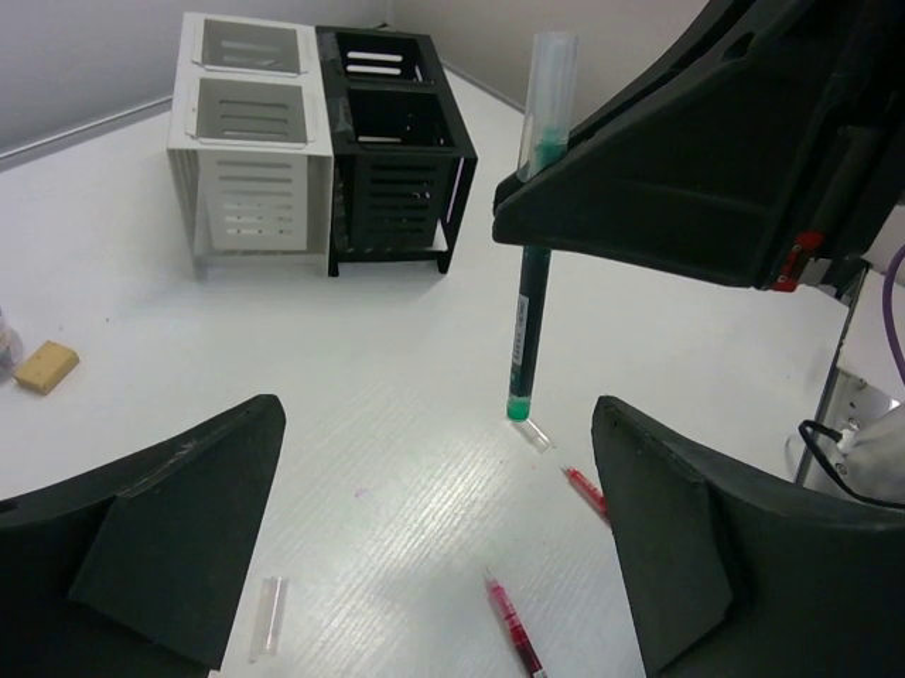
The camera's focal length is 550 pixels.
By how much should the gripper move forward to bring its tips level with the red pen at (504, 606), in centimeters? approx. 1.0 cm
Side of the red pen at (504, 606) with respect to the end effector: left or right? right
